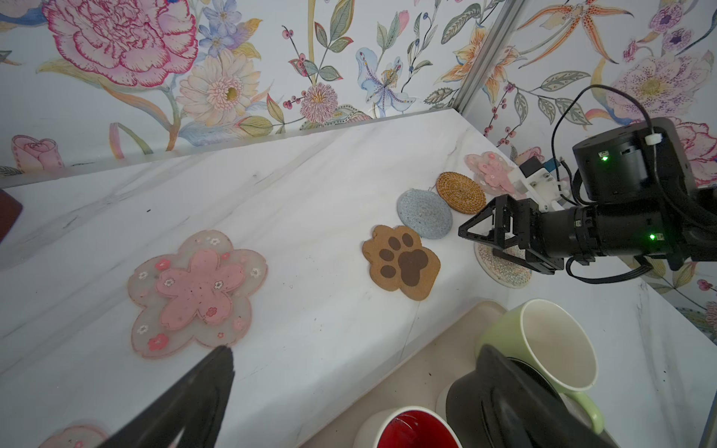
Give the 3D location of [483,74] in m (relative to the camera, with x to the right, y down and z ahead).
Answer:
(0.357, -0.375, 0.701)

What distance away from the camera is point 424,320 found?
352 mm

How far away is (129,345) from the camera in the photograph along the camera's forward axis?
0.267 m

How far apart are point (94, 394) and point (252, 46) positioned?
0.465m

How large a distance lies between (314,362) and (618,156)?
1.228 feet

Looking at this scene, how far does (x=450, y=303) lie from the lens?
37.6 centimetres

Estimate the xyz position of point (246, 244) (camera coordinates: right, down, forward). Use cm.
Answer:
(-15.5, 3.6, 36.0)

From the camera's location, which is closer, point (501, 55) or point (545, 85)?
point (545, 85)

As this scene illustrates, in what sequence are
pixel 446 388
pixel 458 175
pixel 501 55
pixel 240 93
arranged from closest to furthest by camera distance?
1. pixel 446 388
2. pixel 240 93
3. pixel 458 175
4. pixel 501 55

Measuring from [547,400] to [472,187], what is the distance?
0.523m

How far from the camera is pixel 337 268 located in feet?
1.211

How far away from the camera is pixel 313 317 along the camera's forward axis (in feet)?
1.062

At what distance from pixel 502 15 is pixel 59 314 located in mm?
952

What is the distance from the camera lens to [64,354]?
0.828 ft

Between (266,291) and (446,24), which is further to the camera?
(446,24)

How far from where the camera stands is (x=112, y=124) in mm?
389

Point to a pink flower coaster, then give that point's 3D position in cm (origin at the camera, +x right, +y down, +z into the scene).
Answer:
(198, 290), at (-19.4, 8.4, 31.1)

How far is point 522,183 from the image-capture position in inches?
14.78
